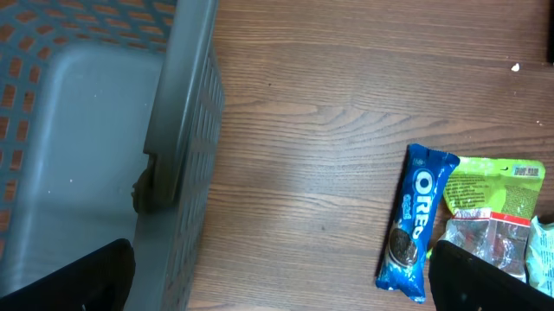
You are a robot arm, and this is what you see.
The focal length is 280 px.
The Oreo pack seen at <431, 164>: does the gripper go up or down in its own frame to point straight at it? Move down.
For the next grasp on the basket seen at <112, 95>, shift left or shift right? I'd say left.
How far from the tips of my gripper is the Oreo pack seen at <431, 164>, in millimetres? Something like 336 mm.
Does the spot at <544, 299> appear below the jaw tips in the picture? Yes.
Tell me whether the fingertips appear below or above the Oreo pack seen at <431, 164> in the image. In the image, the fingertips are below the Oreo pack seen at <431, 164>.
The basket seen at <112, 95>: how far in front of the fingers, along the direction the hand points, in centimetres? The basket seen at <112, 95>: 30.8 cm.
